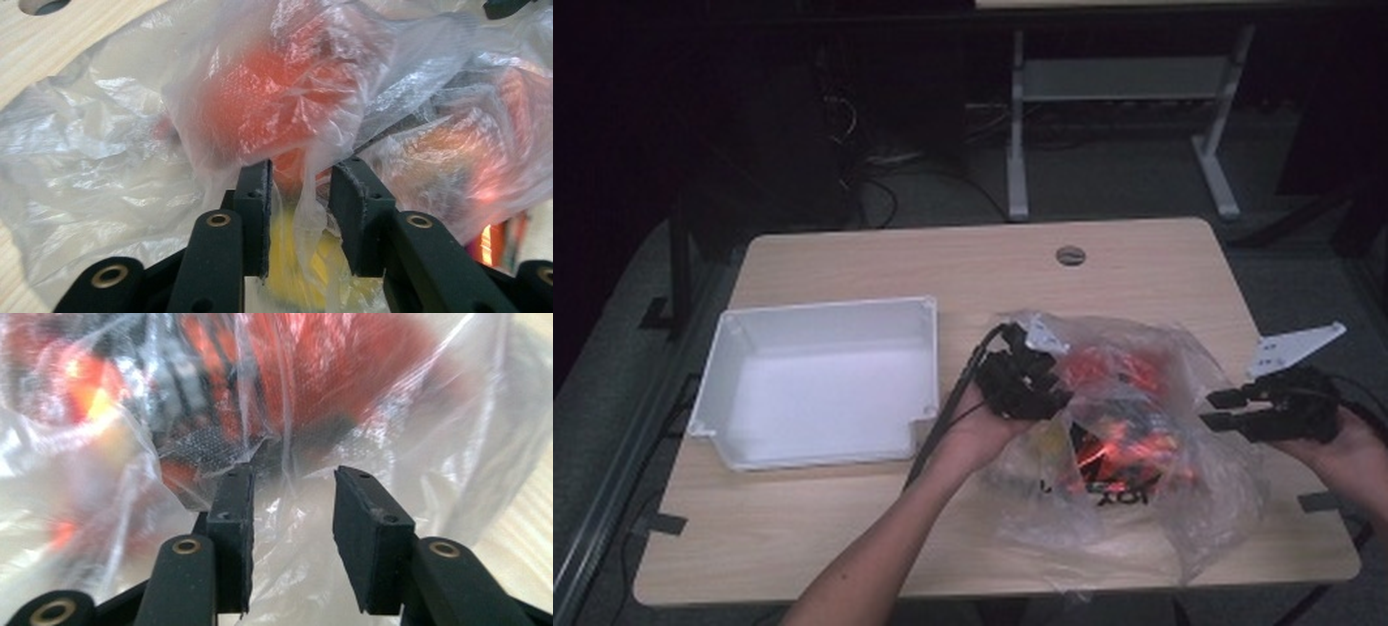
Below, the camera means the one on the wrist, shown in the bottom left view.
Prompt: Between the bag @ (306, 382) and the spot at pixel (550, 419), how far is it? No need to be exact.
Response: 148 mm

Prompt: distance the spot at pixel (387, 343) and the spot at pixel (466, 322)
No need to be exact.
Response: 59 mm

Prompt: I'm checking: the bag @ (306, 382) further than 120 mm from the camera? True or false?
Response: true

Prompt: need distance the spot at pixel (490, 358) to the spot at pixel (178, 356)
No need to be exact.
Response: 198 mm

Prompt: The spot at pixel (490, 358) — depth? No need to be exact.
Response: 219 mm

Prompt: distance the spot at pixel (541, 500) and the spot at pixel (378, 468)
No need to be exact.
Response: 87 mm

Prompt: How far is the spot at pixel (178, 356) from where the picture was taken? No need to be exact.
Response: 198 mm

